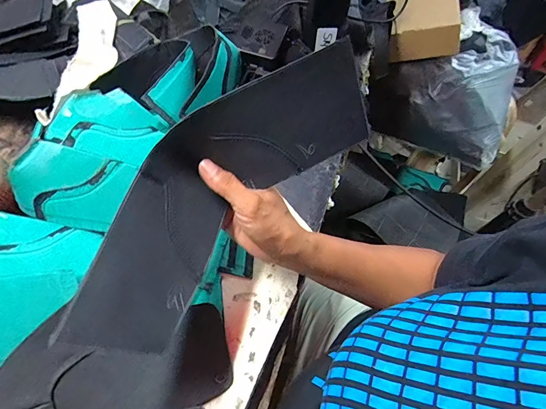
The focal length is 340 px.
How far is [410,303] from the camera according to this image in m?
0.261

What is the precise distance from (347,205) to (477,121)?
14.21 inches

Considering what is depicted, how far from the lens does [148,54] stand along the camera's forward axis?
0.487 meters

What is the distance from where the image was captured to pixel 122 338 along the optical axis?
236 millimetres

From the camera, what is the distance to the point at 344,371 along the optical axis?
24.6cm

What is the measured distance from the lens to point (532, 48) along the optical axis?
153.9 cm

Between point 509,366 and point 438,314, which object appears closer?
point 509,366

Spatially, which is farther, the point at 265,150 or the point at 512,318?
the point at 265,150

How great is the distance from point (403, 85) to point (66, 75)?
2.325 ft

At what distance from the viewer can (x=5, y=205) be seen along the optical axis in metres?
0.385

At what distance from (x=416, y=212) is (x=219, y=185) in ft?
2.309

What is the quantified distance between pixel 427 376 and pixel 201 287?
0.246 m

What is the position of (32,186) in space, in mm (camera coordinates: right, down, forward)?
(-249, -19, 357)

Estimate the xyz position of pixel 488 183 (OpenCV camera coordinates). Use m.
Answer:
(0.722, -0.069, 1.151)

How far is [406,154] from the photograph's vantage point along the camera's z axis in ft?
4.555

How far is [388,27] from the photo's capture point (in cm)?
60.4

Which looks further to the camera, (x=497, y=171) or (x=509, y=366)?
(x=497, y=171)

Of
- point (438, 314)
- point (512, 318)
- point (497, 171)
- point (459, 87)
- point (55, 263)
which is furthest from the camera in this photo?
point (497, 171)

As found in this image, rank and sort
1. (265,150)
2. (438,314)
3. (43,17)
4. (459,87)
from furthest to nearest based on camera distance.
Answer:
1. (459,87)
2. (43,17)
3. (265,150)
4. (438,314)

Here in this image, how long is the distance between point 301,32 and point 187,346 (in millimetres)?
479

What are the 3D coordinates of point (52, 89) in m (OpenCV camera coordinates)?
(-0.289, -0.151, 0.451)

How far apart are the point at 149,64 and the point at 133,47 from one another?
0.289ft

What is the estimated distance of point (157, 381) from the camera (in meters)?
0.329
